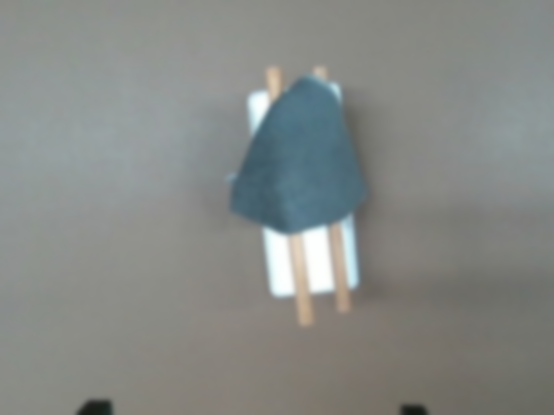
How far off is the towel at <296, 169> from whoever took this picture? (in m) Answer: 0.442 m
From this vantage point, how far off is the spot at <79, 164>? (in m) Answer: 0.588 m
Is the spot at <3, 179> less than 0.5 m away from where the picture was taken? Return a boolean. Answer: false
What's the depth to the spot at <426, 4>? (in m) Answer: 0.559 m
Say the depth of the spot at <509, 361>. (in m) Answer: 0.576 m
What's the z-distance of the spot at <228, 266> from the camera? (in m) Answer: 0.587 m
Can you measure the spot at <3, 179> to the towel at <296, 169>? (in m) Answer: 0.378 m
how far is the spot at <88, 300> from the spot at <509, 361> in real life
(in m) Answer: 0.526 m
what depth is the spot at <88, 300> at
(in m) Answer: 0.597 m
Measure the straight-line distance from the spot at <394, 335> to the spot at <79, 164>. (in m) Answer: 0.431 m
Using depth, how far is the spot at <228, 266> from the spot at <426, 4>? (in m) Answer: 0.376 m
